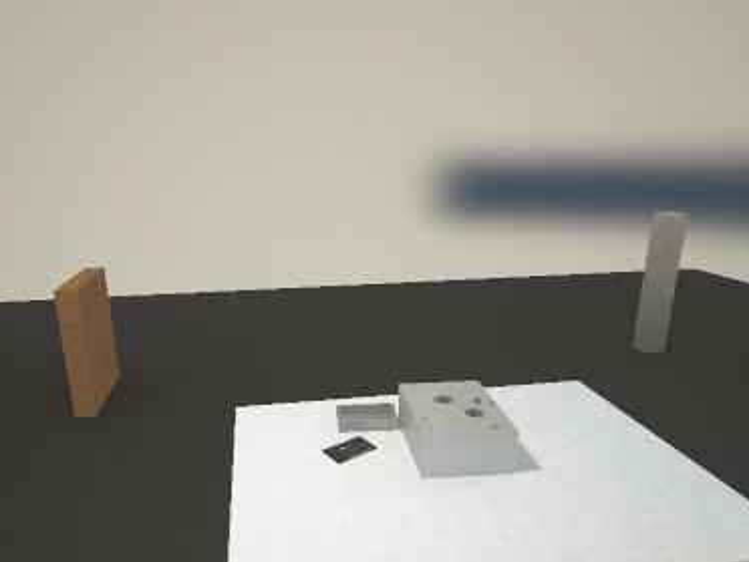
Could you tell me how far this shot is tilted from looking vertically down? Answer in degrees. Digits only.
77
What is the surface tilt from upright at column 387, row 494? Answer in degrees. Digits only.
90
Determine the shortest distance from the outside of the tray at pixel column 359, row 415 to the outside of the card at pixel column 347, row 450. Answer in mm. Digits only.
16
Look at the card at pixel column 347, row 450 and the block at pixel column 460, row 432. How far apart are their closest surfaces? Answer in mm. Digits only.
55
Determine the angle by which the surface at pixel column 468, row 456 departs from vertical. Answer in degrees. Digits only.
0
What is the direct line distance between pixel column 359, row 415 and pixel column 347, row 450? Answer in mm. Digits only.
126
